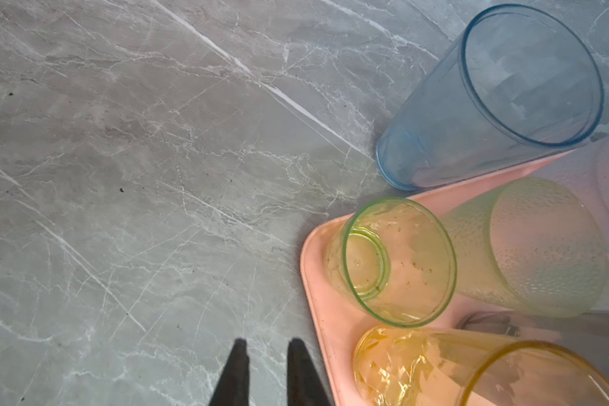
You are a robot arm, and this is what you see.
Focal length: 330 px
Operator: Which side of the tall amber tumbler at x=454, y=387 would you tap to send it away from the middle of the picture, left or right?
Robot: Left.
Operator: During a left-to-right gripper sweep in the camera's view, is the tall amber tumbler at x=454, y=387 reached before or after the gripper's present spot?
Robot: After.
